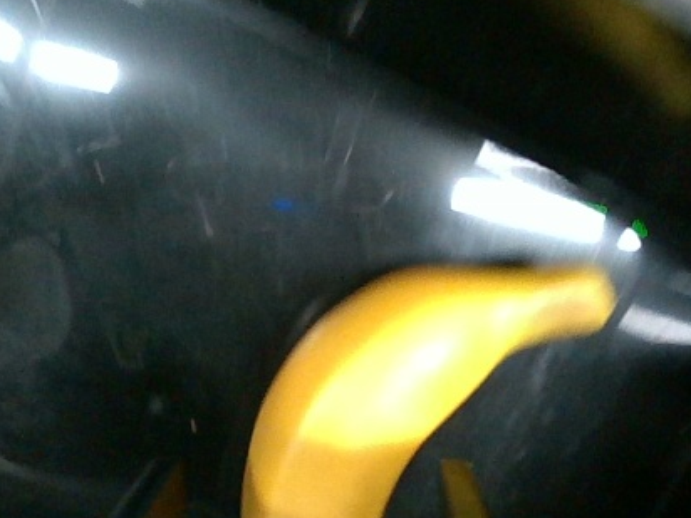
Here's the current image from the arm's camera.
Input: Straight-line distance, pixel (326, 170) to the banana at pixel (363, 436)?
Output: As the crow flies, pixel (326, 170) to the banana at pixel (363, 436) is 7.3 centimeters.
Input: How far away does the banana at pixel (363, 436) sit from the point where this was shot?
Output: Measured from the camera, the banana at pixel (363, 436) is 13.5 centimeters away.
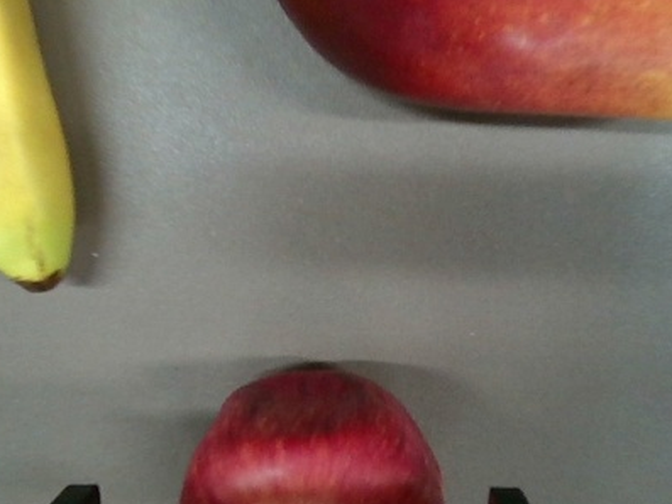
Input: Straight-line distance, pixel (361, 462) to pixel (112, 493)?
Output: As the crow flies, pixel (361, 462) to pixel (112, 493) is 10.3 centimeters.
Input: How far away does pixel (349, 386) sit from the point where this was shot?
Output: Measured from the camera, pixel (349, 386) is 16.9 centimeters away.
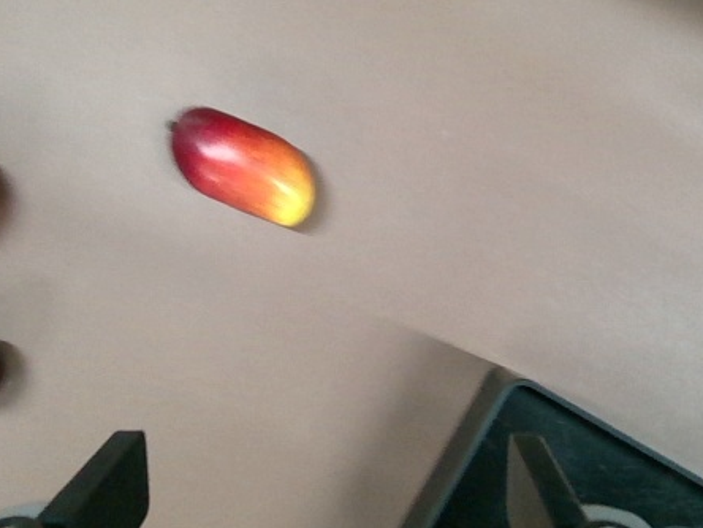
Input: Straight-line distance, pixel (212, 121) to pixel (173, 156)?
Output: As the crow flies, pixel (212, 121) to pixel (173, 156) is 4.2 centimeters.
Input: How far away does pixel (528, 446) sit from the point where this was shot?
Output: Measured from the camera, pixel (528, 446) is 14.2 centimeters away.
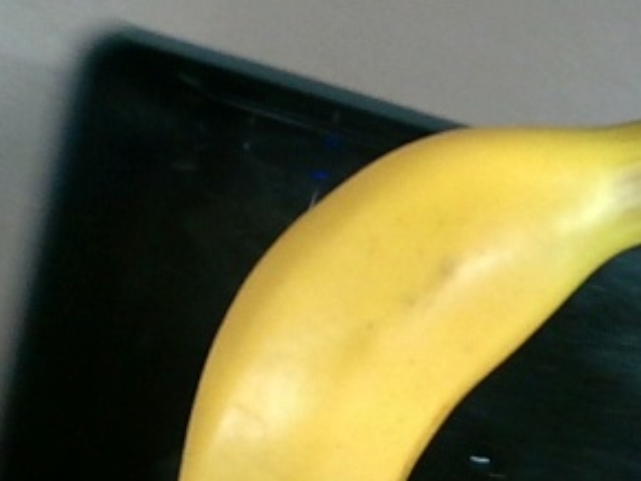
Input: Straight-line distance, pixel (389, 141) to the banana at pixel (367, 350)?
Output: As the crow flies, pixel (389, 141) to the banana at pixel (367, 350) is 17.2 centimeters.
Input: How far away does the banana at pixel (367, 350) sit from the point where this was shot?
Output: Measured from the camera, the banana at pixel (367, 350) is 11.6 centimeters away.
